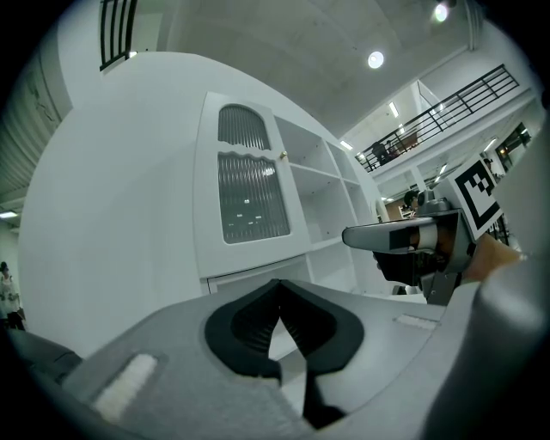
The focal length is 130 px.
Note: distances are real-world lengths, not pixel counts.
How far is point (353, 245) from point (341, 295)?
7.0 centimetres

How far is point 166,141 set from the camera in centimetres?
46.3

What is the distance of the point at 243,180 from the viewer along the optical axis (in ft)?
1.085

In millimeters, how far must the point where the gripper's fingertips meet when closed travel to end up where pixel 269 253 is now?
191

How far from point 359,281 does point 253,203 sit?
3.393ft

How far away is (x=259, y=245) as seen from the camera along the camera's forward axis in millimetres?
291

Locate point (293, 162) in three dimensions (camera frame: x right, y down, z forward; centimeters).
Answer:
(12.3, -38.0, 85.4)

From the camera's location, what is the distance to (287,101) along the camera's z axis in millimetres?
1266

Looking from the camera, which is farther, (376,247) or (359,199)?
(359,199)

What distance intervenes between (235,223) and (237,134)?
0.288 m

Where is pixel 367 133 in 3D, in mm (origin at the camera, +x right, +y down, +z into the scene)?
(3835, -3526, 4199)

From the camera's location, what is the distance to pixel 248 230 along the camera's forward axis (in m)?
0.299

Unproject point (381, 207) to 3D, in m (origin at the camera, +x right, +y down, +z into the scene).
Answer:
(1.647, -0.159, 1.701)

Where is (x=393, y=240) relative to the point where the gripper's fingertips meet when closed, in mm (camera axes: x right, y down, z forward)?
(104, -32, -12)

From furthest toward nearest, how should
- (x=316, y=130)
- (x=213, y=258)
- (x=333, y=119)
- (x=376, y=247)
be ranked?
(x=333, y=119), (x=316, y=130), (x=213, y=258), (x=376, y=247)

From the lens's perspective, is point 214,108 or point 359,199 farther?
point 359,199

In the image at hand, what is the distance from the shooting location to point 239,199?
12.20 inches

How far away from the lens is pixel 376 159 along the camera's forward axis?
3458 mm

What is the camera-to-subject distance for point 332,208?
718 millimetres

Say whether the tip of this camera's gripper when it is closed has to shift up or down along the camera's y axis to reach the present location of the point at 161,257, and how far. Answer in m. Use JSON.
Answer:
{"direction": "down", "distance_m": 0.087}

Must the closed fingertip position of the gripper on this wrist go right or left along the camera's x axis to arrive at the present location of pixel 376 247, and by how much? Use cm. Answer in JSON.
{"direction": "right", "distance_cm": 9.2}

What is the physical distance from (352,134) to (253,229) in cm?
656.3

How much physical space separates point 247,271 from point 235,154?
0.309 m

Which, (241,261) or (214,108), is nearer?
(241,261)

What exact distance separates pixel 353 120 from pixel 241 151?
6159 mm

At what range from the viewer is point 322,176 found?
60.5 cm

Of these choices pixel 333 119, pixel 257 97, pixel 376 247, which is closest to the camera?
pixel 376 247
